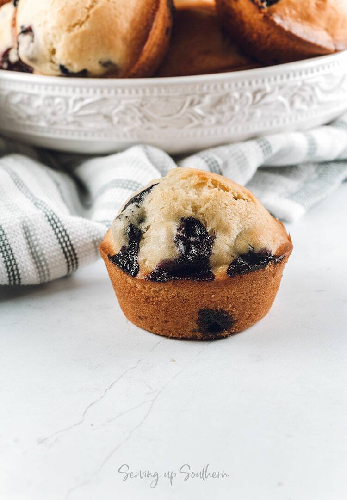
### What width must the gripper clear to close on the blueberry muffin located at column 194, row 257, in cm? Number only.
7.0

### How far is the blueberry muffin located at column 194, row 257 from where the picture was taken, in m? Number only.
0.325

